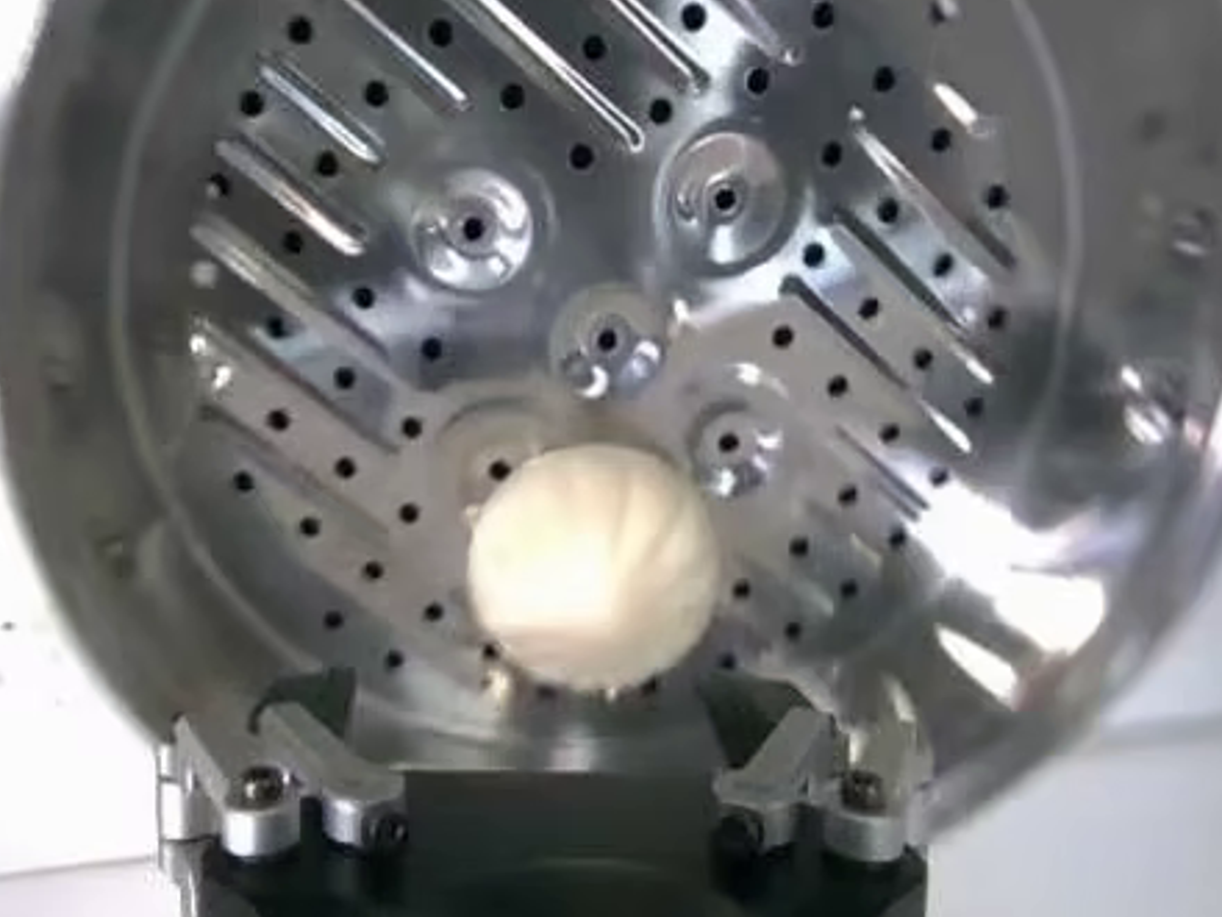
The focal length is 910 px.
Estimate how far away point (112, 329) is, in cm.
24.8
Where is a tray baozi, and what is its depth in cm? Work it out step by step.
Position in the image: (595, 562)
Opposite edges: (467, 566), (720, 566)
Span in pixels = 720 - 467 = 253 px
Physical span: about 7.4 cm
Distance from the camera = focal length * physical span / span in pixels = 910 * 7.4 / 253 = 26.6 cm
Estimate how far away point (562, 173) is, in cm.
25.5
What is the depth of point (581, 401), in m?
0.277
